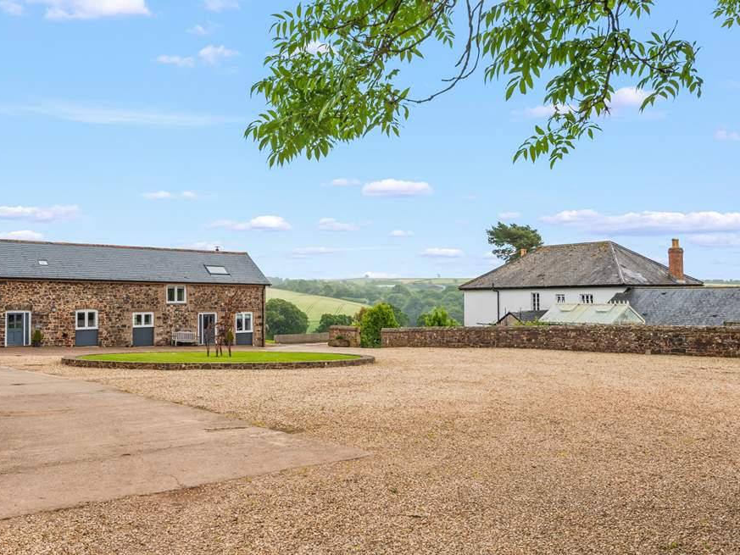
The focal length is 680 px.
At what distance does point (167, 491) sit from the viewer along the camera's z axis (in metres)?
5.44

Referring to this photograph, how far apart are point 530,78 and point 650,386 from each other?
8970 millimetres

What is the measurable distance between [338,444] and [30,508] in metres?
3.22

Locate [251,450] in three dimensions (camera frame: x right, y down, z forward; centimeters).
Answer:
(-122, 178, 698)

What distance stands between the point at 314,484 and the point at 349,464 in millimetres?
750

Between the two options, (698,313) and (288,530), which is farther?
(698,313)

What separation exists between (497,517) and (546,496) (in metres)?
0.73

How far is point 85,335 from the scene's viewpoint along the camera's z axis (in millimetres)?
32266

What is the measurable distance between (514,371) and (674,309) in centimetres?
2430

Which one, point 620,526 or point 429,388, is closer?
point 620,526

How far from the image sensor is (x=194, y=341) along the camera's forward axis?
35036 millimetres

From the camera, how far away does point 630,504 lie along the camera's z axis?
5.26 m

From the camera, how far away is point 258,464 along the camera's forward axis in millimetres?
6347

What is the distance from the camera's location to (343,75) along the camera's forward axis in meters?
5.11

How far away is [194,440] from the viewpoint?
745cm

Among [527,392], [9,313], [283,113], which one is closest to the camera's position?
[283,113]

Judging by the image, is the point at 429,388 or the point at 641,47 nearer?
the point at 641,47

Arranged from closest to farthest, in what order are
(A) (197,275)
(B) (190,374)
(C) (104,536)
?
(C) (104,536), (B) (190,374), (A) (197,275)

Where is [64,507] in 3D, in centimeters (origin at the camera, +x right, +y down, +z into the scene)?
(-227, 171, 497)

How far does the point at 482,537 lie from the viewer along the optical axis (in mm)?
4486

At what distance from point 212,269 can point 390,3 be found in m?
33.4

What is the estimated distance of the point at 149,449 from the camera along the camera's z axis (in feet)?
22.8

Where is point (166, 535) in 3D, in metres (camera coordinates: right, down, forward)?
(-1.34, 1.70, 4.43)
